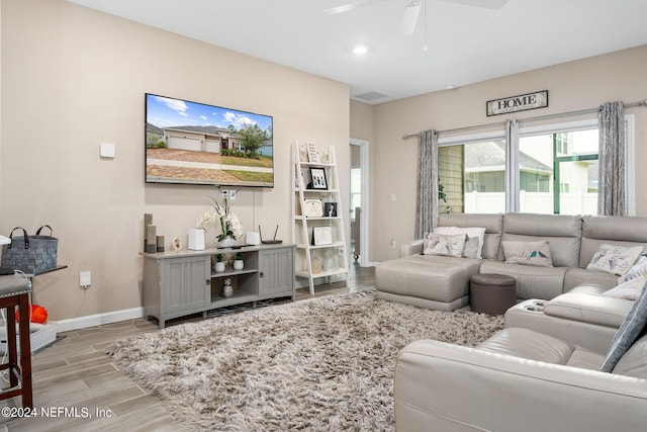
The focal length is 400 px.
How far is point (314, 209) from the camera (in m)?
5.109
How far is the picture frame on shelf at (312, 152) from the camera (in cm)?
518.4
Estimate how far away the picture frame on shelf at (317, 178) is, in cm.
524.8
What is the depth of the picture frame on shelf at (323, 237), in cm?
518.8
